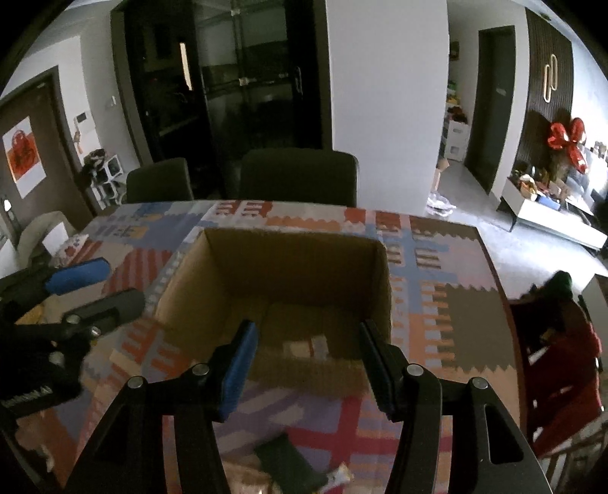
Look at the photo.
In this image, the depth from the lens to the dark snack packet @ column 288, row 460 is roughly 203 mm.
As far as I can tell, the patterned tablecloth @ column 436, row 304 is 358 mm from the camera.
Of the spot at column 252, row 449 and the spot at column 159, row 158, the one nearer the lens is the spot at column 252, row 449.
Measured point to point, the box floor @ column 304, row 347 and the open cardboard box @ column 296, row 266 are 115 mm apart.
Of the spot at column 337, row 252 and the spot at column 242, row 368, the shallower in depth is the spot at column 242, row 368.
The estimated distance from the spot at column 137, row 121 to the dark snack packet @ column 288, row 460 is 2135 mm.
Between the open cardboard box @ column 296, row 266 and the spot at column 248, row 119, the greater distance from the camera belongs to the spot at column 248, row 119.
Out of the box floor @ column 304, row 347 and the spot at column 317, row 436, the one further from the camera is the box floor @ column 304, row 347.
